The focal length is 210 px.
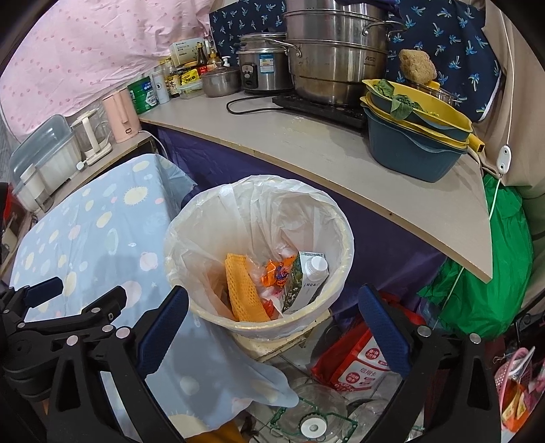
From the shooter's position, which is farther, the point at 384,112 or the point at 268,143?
the point at 268,143

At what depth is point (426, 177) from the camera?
0.313m

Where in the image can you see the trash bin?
(259, 258)

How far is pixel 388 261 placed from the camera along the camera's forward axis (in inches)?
18.21

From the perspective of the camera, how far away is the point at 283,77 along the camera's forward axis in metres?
0.625

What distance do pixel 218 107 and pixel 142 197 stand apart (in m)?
0.448

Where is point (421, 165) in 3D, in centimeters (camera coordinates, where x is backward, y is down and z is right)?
(-29.5, -11.3, 26.2)

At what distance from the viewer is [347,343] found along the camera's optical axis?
0.627 metres

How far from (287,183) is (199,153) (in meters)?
0.534

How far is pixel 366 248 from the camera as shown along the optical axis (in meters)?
0.480

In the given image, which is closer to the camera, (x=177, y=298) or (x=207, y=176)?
(x=177, y=298)

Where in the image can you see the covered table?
[95,231]

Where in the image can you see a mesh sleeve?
(244, 293)

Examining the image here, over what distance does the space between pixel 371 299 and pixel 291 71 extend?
1.975ft

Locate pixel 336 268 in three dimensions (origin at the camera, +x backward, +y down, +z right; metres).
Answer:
(-0.245, 0.047, 0.075)

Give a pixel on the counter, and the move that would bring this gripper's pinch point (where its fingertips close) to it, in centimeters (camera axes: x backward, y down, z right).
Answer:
(340, 150), offset (-26.2, -19.5, 13.3)

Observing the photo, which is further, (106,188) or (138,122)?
(138,122)

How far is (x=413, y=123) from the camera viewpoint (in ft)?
0.790

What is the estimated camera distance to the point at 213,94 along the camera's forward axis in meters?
0.740

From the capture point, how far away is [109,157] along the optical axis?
636 mm

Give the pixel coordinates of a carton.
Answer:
(305,282)

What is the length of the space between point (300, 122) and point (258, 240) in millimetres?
315
